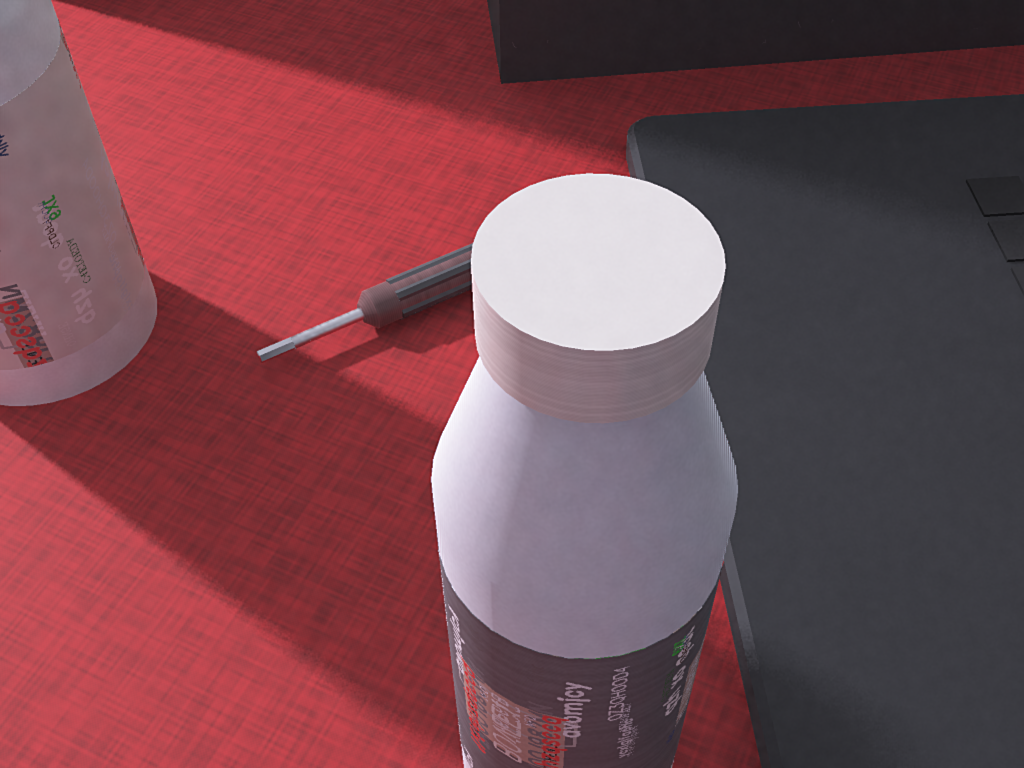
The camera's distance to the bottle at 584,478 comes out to 14.4 centimeters.
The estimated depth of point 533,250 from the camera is 13.6 centimeters.
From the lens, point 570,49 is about 39.3 centimeters away.
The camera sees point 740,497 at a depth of 27.4 centimeters.
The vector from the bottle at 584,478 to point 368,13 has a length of 32.9 centimeters.
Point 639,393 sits 13.3 centimeters from the camera.
